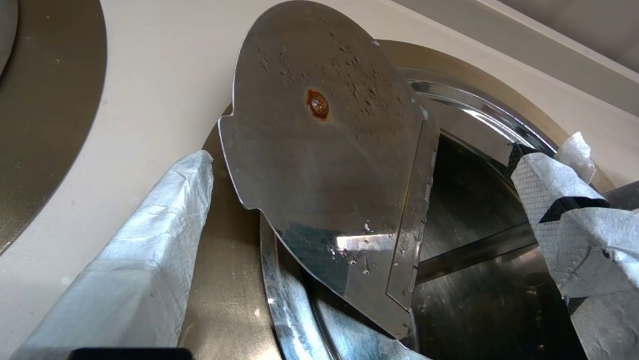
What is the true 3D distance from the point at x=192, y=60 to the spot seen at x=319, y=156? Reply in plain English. The distance is about 8.7 cm.
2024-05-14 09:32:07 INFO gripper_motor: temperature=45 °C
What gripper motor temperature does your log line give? The log gives a gripper motor temperature of 45 °C.
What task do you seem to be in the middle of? I seem to be handling a flat metal piece over a round metal opening in a counter.
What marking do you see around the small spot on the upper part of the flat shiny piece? A rusty brown stain
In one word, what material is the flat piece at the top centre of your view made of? Metal
